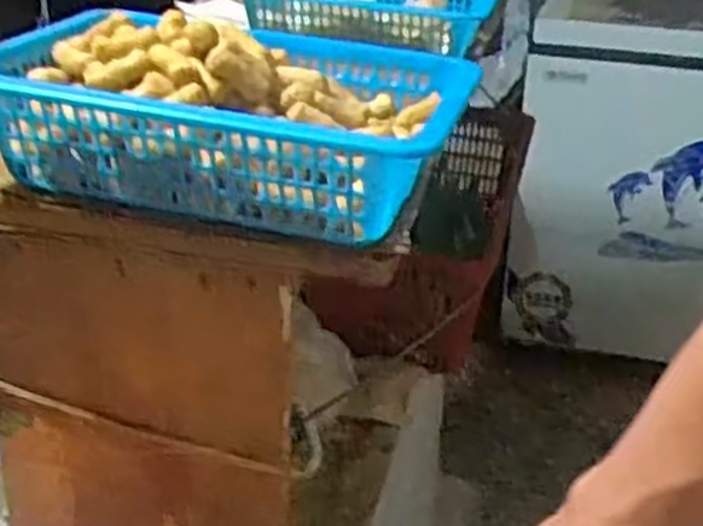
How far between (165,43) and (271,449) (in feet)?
0.865

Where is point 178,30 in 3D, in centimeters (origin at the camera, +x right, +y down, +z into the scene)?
(-10.8, -14.5, 60.9)

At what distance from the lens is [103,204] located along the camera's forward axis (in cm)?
56.9

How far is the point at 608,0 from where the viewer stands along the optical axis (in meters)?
1.727

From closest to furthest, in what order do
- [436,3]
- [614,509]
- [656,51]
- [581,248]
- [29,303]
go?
1. [614,509]
2. [29,303]
3. [436,3]
4. [656,51]
5. [581,248]

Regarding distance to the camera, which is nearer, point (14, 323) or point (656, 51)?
point (14, 323)

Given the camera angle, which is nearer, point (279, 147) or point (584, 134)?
point (279, 147)

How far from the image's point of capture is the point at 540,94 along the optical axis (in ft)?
5.964

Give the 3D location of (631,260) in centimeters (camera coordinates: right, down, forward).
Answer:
(56.9, -0.4, 195.2)

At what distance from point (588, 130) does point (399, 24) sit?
1.061 meters

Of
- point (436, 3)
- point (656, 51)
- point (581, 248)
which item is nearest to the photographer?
point (436, 3)

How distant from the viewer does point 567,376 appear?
1892 millimetres

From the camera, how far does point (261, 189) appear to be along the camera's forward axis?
0.537 m

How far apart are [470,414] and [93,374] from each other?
1245mm

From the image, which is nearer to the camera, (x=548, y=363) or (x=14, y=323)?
(x=14, y=323)

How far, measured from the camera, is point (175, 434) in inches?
24.64

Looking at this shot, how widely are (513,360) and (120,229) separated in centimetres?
138.2

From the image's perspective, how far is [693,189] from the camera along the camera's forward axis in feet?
6.137

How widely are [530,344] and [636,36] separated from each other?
2.225ft

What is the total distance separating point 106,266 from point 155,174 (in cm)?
7.4

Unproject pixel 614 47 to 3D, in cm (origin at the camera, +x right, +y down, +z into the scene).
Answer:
(48.2, -39.6, 176.3)

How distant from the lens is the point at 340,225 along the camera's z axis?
0.541 m

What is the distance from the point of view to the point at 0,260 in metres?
0.589
